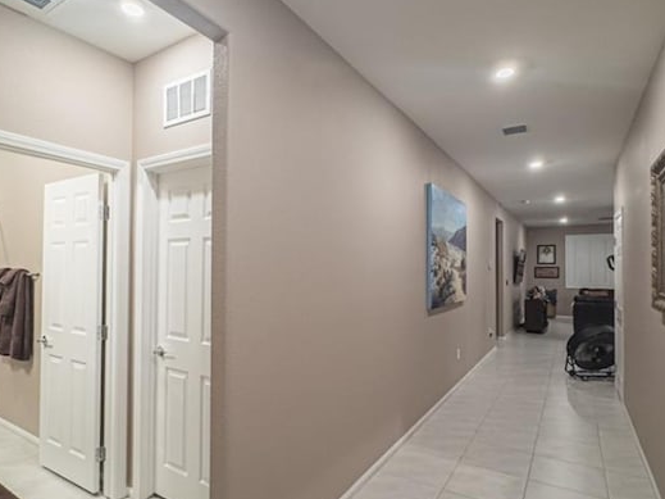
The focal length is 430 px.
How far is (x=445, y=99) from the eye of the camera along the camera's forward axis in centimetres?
325

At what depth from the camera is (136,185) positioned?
8.67 ft

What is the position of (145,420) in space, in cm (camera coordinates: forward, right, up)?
(259, -116, -105)

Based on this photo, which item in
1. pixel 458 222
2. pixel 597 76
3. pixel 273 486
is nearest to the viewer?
pixel 273 486

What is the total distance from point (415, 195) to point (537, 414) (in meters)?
2.41

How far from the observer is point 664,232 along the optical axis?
2.43 m

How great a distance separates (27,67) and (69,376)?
6.32 feet

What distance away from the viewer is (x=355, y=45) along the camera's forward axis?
245 cm

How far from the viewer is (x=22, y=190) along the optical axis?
352cm

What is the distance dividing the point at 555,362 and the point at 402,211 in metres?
4.53

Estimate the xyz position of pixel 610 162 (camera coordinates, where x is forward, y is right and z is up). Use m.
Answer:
(5.20, 3.27, 1.03)

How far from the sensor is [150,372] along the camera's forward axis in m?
2.62

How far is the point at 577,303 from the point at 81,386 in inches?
255

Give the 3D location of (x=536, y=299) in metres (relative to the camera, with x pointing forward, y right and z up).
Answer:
(9.50, 4.40, -1.08)

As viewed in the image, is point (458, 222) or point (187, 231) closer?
point (187, 231)

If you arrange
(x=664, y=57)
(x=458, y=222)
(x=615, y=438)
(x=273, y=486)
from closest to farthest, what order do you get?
1. (x=273, y=486)
2. (x=664, y=57)
3. (x=615, y=438)
4. (x=458, y=222)

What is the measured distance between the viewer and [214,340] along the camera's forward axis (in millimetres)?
1711

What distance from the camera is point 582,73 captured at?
9.41 ft

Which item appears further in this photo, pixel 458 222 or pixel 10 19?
pixel 458 222

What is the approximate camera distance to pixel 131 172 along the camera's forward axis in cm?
265

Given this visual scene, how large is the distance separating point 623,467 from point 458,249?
2394mm

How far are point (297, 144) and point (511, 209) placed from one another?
7991 millimetres

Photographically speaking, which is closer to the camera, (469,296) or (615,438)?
(615,438)
